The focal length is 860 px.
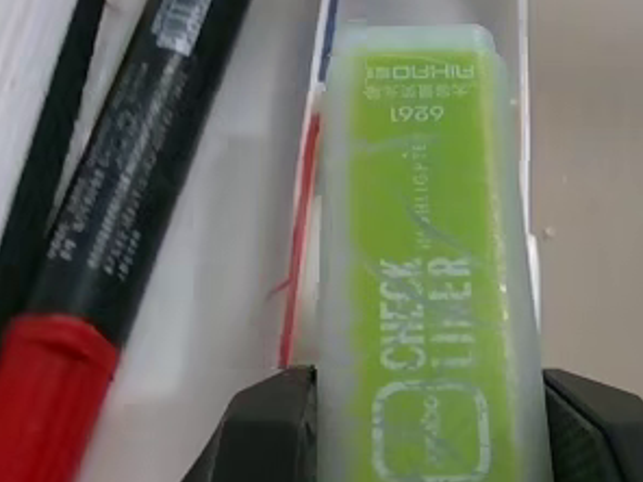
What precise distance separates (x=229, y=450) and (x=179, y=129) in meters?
0.083

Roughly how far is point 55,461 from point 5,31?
0.080 m

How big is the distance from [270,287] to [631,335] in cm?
5.7

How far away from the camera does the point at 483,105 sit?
0.356ft

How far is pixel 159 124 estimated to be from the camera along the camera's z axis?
0.145 metres

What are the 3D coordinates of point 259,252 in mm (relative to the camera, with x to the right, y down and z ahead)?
(-10, 2, 140)

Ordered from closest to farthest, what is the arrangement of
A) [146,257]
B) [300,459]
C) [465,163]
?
[300,459] → [465,163] → [146,257]

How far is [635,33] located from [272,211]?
7.7 centimetres

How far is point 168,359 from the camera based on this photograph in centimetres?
13.1

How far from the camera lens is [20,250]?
138mm

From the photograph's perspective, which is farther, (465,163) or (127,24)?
(127,24)

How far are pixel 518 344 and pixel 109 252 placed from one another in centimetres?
6.8

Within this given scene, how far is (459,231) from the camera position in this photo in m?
0.098

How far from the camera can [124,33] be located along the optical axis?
0.167m

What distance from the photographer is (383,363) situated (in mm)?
89

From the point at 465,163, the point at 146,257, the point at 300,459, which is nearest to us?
the point at 300,459

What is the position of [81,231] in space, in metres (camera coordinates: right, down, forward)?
(-0.036, -0.001, 0.133)

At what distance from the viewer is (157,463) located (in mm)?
121

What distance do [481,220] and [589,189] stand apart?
54mm

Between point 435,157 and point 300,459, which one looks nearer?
point 300,459

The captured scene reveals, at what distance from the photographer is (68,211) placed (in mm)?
136

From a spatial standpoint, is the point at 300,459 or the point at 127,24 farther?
the point at 127,24

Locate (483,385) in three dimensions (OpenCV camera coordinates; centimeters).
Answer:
(1.7, 1.5, 8.6)
